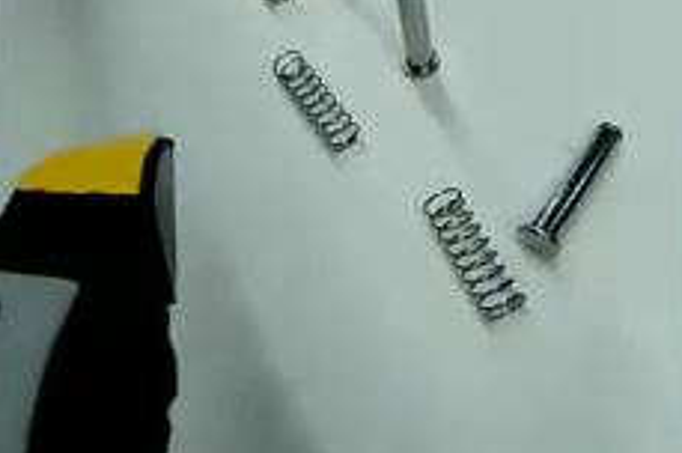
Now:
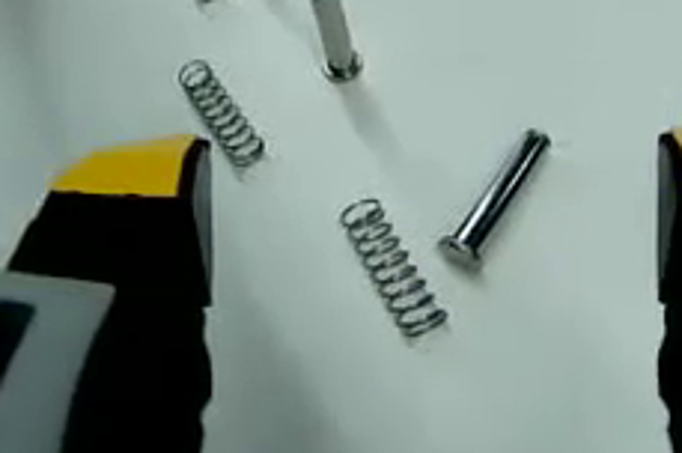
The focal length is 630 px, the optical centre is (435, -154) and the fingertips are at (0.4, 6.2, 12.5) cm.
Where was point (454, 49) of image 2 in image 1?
[526, 46]
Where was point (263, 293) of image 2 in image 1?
[355, 276]
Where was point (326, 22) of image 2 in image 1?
[408, 19]
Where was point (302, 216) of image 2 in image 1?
[389, 202]
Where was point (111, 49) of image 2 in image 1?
[185, 45]
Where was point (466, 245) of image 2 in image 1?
[544, 232]
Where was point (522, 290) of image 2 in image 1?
[592, 277]
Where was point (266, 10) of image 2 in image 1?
[343, 8]
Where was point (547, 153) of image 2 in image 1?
[619, 146]
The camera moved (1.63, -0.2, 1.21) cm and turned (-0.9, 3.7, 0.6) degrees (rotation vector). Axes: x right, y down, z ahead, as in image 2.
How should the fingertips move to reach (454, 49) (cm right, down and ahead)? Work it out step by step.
Match in image 1: (526, 46)
Lens distortion: too large to triangulate
Depth ≈ 26.4 cm
Right of the camera ≈ 0.8 cm
Down from the camera ≈ 8.8 cm
From the fingertips = (right, down, depth) − fingertips = (0.8, 8.8, 26.4) − (0.4, 6.2, 12.5) = (0.4, 2.6, 13.9) cm
Between the fingers? no
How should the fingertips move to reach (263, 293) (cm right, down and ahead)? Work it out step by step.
Match in image 1: (355, 276)
Lens distortion: too large to triangulate
Depth ≈ 17.0 cm
Right of the camera ≈ -5.9 cm
Down from the camera ≈ 15.3 cm
From the fingertips = (right, down, depth) − fingertips = (-5.9, 15.3, 17.0) − (0.4, 6.2, 12.5) = (-6.3, 9.1, 4.5) cm
Between the fingers? no
